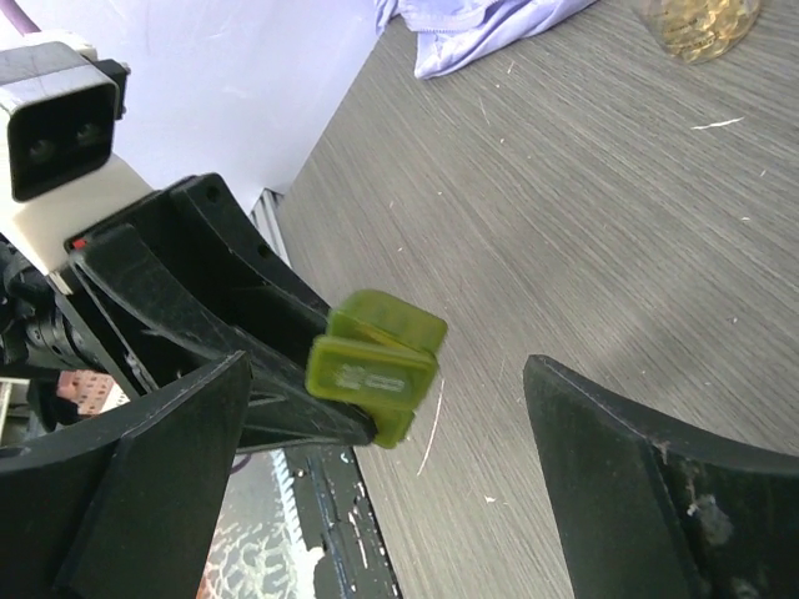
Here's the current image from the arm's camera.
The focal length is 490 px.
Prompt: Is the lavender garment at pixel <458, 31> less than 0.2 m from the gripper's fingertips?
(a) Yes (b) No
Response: b

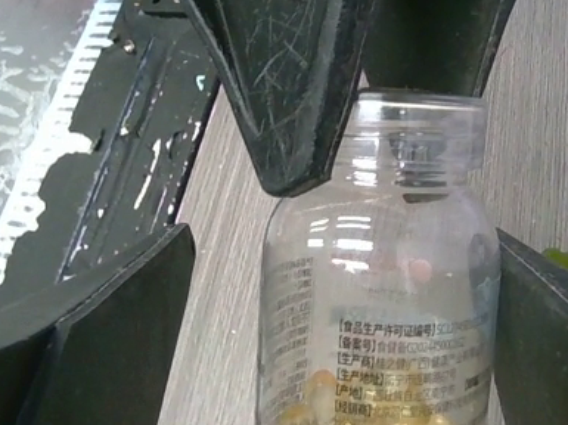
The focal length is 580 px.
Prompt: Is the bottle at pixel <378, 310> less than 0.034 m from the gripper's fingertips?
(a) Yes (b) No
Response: b

